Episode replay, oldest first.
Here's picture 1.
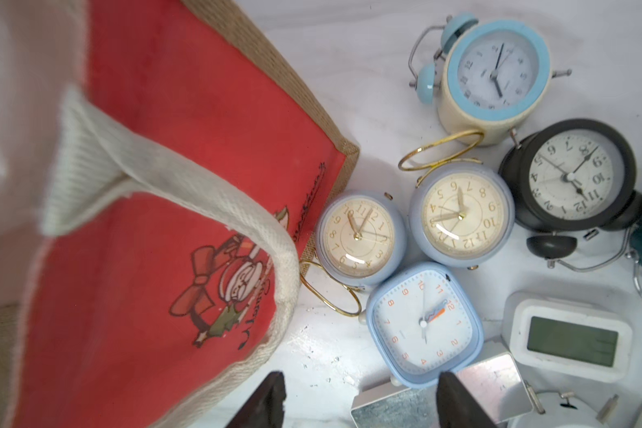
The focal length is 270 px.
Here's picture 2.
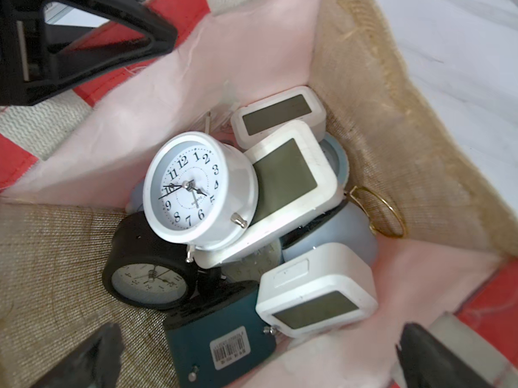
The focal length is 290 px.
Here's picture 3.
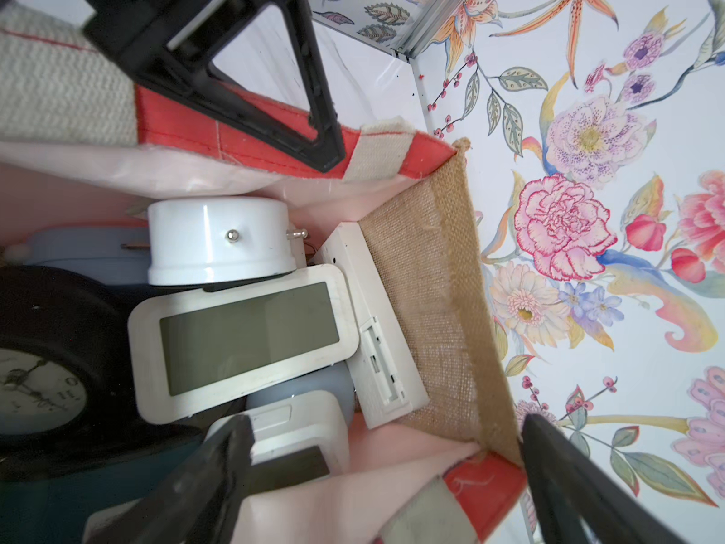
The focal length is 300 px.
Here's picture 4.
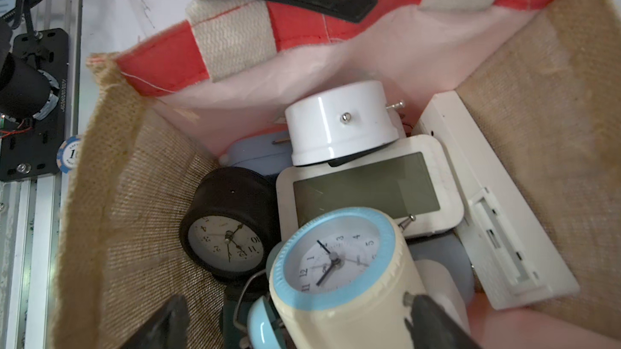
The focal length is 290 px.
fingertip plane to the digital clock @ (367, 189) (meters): 0.126
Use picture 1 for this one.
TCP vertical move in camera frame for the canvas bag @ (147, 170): up
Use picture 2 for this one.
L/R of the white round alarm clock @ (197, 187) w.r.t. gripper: left
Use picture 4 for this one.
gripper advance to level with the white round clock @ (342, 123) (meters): 0.118
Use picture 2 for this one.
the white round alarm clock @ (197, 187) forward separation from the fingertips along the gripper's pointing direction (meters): 0.116
